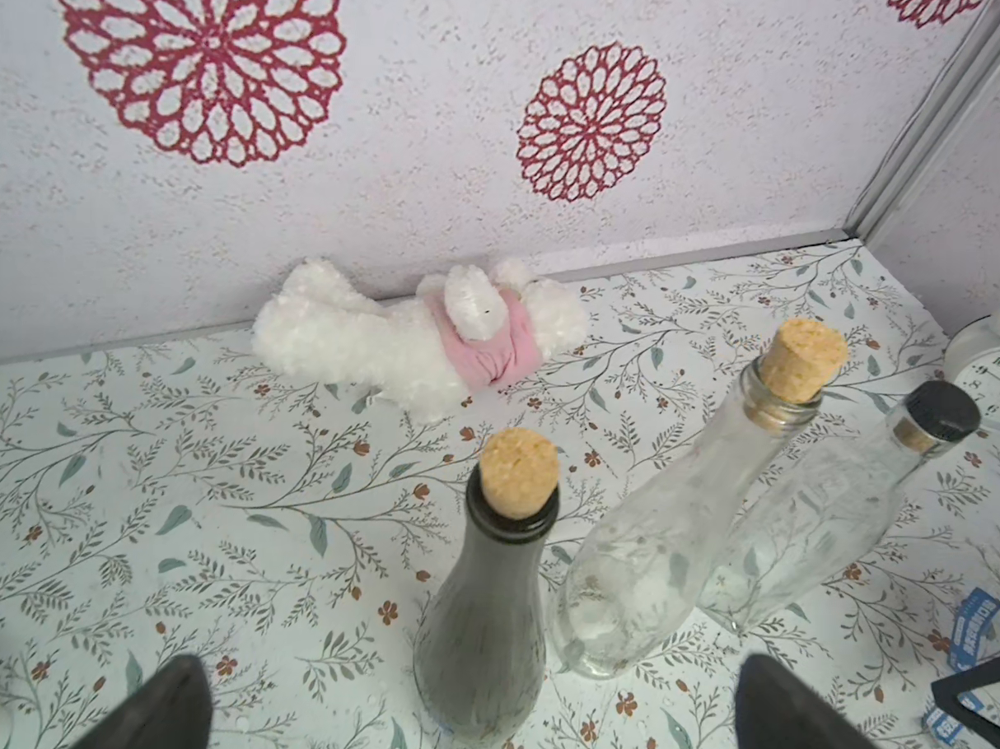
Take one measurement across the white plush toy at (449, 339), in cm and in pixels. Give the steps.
Physical span ≈ 29.4 cm
Edge pixels: (253, 338), (581, 341)
Span in the image = sqrt((581 - 253)^2 + (341 - 338)^2) = 328 px
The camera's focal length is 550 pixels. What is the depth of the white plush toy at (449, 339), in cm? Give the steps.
Distance = focal length * physical span / span in the image = 550 * 29.4 / 328 = 49.3 cm
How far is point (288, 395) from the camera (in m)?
0.567
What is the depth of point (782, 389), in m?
0.194
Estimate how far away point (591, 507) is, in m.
0.511
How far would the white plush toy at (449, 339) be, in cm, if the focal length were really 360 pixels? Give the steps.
Distance = focal length * physical span / span in the image = 360 * 29.4 / 328 = 32.3 cm
